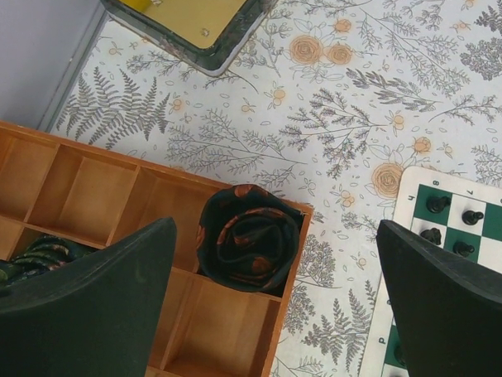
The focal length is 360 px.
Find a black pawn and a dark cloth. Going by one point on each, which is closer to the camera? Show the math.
Black pawn: pixel (472, 217), depth: about 37.1 cm
Dark cloth: pixel (248, 225), depth: about 32.0 cm
Compare the depths: 32.0 < 37.1
Closer: dark cloth
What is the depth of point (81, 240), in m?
0.322
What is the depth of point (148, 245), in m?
0.117
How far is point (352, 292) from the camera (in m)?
0.359
